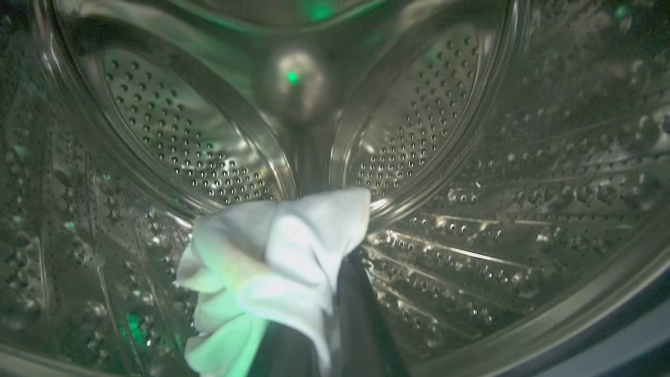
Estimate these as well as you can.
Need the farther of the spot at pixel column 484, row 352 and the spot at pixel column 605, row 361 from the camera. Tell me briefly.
The spot at pixel column 484, row 352 is the more distant one.
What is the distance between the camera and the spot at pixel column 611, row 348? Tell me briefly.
11.4 cm or so.
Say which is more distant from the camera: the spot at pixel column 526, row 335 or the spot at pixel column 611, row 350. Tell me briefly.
I think the spot at pixel column 526, row 335.
